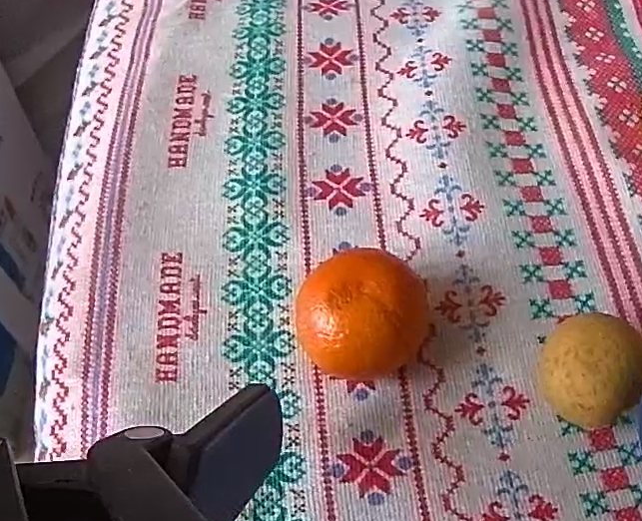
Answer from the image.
(1) Checking: how far is the brown fruit @ (596, 368) from my camera right now? Reply in plain English.
Solution: Close to 15.8 cm.
(2) Which one's further back, point (87, 63) or point (171, 160)? Reply in plain English.
Solution: Point (87, 63) is further away.
(3) Estimate depth: point (529, 305). Reply in plain English.
Solution: Looks like 19.4 cm.
(4) Would you say point (280, 309) sits under 40 cm away from the camera? Answer yes or no.
Solution: yes
(5) Which is closer to the camera if you compare point (94, 139) and point (263, 334)? Reply in plain English.
Solution: It's point (263, 334).
(6) What distance separates point (392, 83) from the camera? Reply in plain English.
Solution: Looks like 24.3 cm.
(7) So how far is point (392, 83) from point (263, 334)? Reply in plain English.
Solution: roughly 9.9 cm
